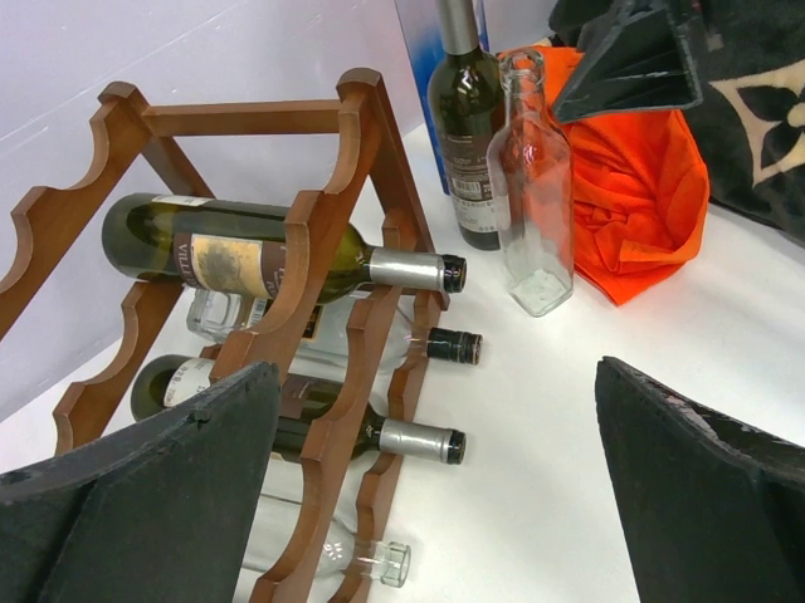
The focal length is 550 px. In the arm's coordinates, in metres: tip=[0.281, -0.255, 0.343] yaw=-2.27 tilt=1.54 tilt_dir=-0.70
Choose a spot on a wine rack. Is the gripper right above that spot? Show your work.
Wine rack: pixel (135, 126)
Going straight down, the gripper lands at: (528, 589)
Offset right in the picture ≈ -0.258 m
Offset up in the picture ≈ 0.297 m
Picture right, in the arm's axes = (cos(yaw), sin(yaw)) = (cos(-2.27), sin(-2.27)) = (-0.644, -0.765)
Picture up, in the arm's axes = (-sin(yaw), cos(yaw)) = (0.765, -0.644)
Move = offset right · picture right + offset up · picture up = -0.258 · (-0.644, -0.765) + 0.297 · (0.765, -0.644) = (0.393, 0.006) m
New position = tip + move = (0.281, -0.255) + (0.393, 0.006) = (0.674, -0.249) m
Distance to move = √(0.393² + 0.006²) = 0.393 m
Lined up (within 0.02 m)? 0.393 ≥ 0.02, so no
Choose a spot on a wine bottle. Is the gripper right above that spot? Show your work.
Wine bottle: pixel (172, 377)
Going straight down, the gripper lands at: (528, 589)
Offset right in the picture ≈ -0.279 m
Offset up in the picture ≈ 0.159 m
Picture right, in the arm's axes = (cos(yaw), sin(yaw)) = (cos(-2.27), sin(-2.27)) = (-0.644, -0.765)
Picture up, in the arm's axes = (-sin(yaw), cos(yaw)) = (0.765, -0.644)
Move = offset right · picture right + offset up · picture up = -0.279 · (-0.644, -0.765) + 0.159 · (0.765, -0.644) = (0.301, 0.111) m
New position = tip + move = (0.281, -0.255) + (0.301, 0.111) = (0.582, -0.144) m
Distance to move = √(0.301² + 0.111²) = 0.321 m
Lined up (within 0.02 m)? 0.321 ≥ 0.02, so no
